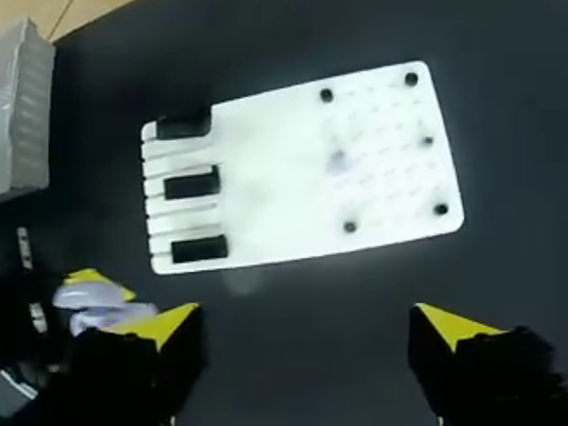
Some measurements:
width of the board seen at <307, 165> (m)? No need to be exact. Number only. 0.16
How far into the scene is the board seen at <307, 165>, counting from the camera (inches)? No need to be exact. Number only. 13
